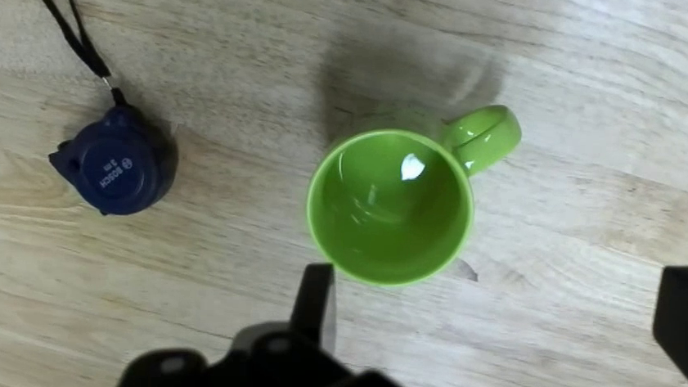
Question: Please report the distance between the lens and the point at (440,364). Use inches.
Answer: 17.3in

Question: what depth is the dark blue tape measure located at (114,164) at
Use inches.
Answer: 15.0in

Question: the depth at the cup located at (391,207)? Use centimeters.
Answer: 39.1cm

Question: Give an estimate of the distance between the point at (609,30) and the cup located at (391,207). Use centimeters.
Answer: 17.1cm

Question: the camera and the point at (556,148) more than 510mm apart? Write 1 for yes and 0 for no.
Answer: 0

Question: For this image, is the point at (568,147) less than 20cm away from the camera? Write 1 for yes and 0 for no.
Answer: 0

